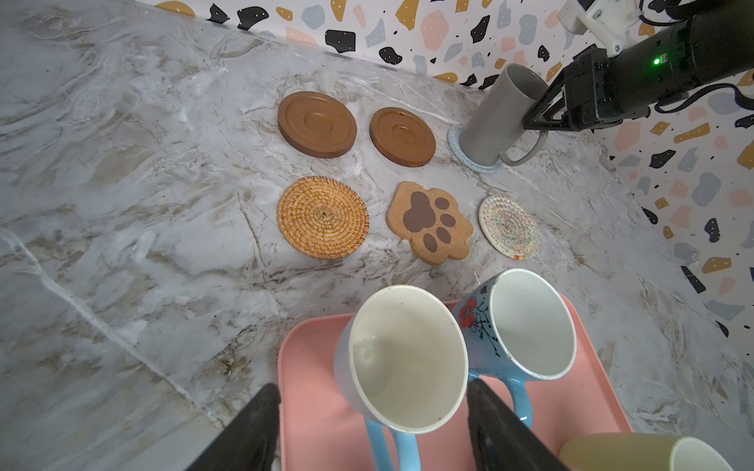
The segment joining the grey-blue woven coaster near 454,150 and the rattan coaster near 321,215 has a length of 26.4 cm.
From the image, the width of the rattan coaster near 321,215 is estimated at 10.7 cm.
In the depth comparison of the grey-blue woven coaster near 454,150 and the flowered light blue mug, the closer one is the flowered light blue mug.
